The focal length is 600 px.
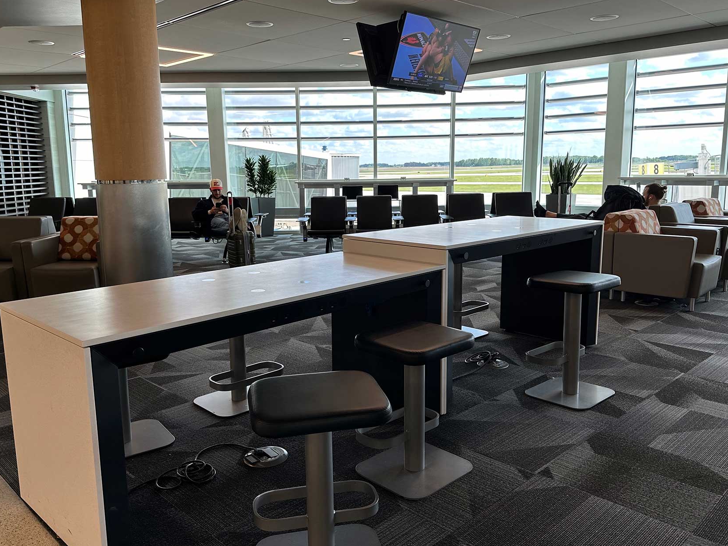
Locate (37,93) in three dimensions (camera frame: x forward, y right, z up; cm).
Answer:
(1225, -678, 373)

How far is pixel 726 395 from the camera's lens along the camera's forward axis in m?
3.36

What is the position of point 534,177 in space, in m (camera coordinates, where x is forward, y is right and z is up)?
(12.33, 3.49, 1.96)

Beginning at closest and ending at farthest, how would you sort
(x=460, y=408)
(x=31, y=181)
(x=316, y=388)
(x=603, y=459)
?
(x=316, y=388) < (x=603, y=459) < (x=460, y=408) < (x=31, y=181)

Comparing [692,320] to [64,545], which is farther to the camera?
[692,320]

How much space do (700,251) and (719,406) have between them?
289cm

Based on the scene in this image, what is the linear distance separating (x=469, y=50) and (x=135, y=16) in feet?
14.7

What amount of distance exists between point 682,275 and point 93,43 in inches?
195

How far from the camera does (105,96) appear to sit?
393 centimetres

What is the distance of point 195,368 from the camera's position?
12.9 ft

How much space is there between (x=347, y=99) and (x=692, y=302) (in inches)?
349

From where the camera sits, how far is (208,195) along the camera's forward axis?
11366mm

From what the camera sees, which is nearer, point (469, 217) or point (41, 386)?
point (41, 386)

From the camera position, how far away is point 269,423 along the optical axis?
63.3 inches

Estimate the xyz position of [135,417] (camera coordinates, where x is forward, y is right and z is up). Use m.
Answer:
(3.18, -1.22, -0.77)

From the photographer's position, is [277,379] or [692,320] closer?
[277,379]

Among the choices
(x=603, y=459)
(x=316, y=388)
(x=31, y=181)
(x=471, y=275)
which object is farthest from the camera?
(x=31, y=181)

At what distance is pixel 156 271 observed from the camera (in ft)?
14.1

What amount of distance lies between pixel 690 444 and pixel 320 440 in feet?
6.39

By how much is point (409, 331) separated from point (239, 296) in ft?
2.29

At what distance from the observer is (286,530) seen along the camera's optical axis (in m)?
2.12

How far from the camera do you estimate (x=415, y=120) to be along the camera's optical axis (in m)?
12.4

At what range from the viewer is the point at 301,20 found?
666cm
